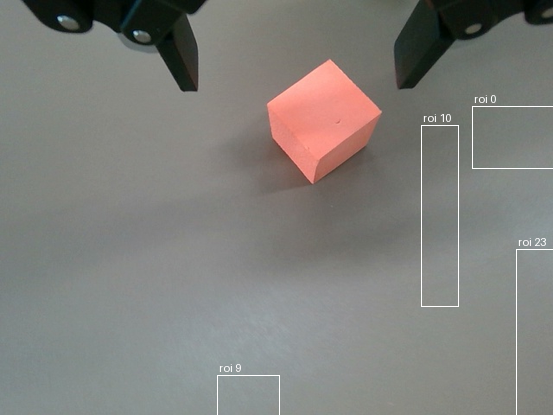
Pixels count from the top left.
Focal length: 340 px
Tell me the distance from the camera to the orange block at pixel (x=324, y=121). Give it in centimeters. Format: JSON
{"result_cm": 24.9}
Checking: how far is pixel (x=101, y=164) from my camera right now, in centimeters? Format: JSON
{"result_cm": 31.5}
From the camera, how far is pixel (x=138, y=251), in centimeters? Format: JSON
{"result_cm": 29.1}
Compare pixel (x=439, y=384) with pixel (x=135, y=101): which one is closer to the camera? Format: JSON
{"result": "pixel (x=439, y=384)"}
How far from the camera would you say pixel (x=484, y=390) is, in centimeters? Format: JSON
{"result_cm": 24.5}
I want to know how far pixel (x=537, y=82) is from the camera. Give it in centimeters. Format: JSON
{"result_cm": 30.4}
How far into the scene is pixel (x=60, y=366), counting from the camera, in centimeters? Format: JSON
{"result_cm": 27.1}
